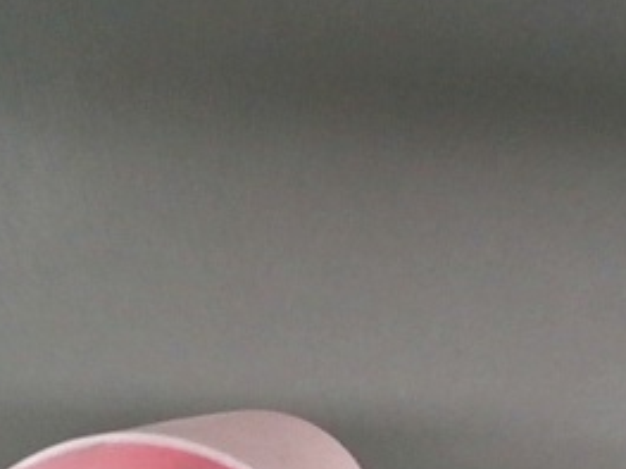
Is point column 565, row 339 nearer than 510 mm to the camera or not? Yes.
Guess how far point column 543, row 363 is from the lens. 321 mm.
What's the depth to point column 367, row 129? 336 mm.
distance from camera to point column 474, row 167? 329 mm.
